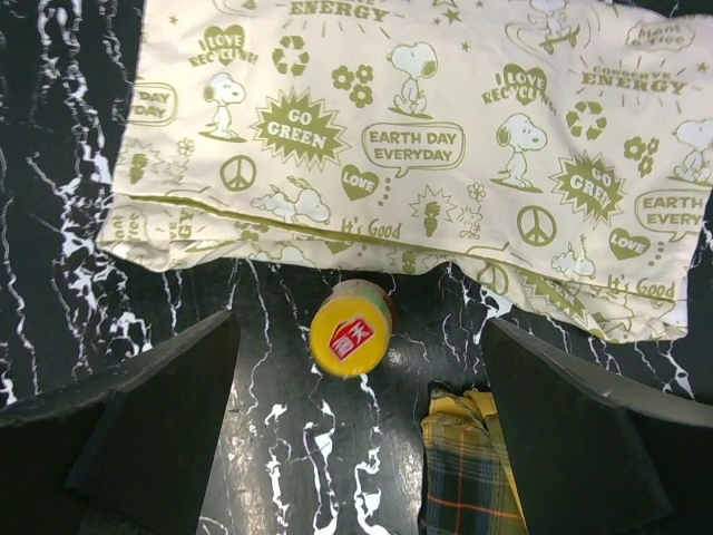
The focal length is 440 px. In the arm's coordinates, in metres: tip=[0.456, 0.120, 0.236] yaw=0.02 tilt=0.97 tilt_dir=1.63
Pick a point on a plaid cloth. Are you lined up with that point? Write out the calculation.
Plaid cloth: at (471, 498)
Where the gripper would land if it went straight down: (360, 326)
Gap right in the image ≈ 0.077 m
Gap up in the image ≈ -0.139 m
Image right, in the arm's axes = (cos(yaw), sin(yaw)) = (cos(0.02), sin(0.02)) = (1.000, 0.020)
Image up, in the arm's axes = (-sin(yaw), cos(yaw)) = (-0.020, 1.000)
Move = gap right · image right + gap up · image up = 0.077 · (1.000, 0.020) + (-0.139) · (-0.020, 1.000) = (0.080, -0.137) m
Goal = tip + move = (0.456, 0.120) + (0.080, -0.137) = (0.536, -0.017) m
Distance to move = √(0.080² + (-0.137)²) = 0.159 m
Lined up (within 0.02 m)? 0.159 ≥ 0.02, so no
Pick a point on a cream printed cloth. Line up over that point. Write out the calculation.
Cream printed cloth: at (524, 142)
Where the gripper would land if it went straight down: (360, 326)
Gap right in the image ≈ 0.116 m
Gap up in the image ≈ 0.131 m
Image right, in the arm's axes = (cos(yaw), sin(yaw)) = (cos(0.02), sin(0.02)) = (1.000, 0.020)
Image up, in the arm's axes = (-sin(yaw), cos(yaw)) = (-0.020, 1.000)
Move = gap right · image right + gap up · image up = 0.116 · (1.000, 0.020) + 0.131 · (-0.020, 1.000) = (0.113, 0.133) m
Goal = tip + move = (0.456, 0.120) + (0.113, 0.133) = (0.569, 0.253) m
Distance to move = √(0.113² + 0.133²) = 0.175 m
Lined up before the move (within 0.02 m)? 0.175 ≥ 0.02, so no
